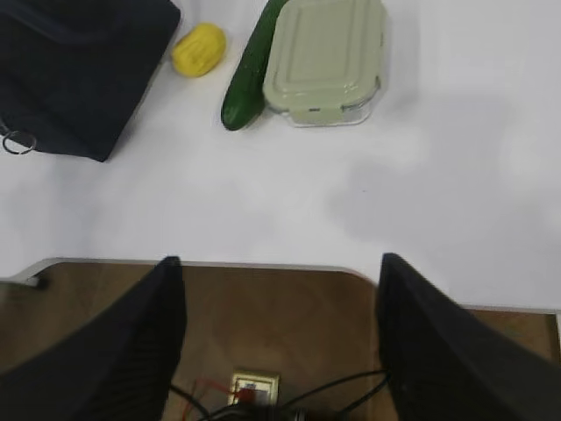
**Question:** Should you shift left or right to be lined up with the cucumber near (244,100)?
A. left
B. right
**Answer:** A. left

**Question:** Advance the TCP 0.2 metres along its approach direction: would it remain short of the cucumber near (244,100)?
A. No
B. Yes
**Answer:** B. Yes

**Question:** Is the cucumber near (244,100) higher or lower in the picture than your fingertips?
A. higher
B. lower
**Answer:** A. higher

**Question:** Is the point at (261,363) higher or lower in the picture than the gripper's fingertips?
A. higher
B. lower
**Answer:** B. lower

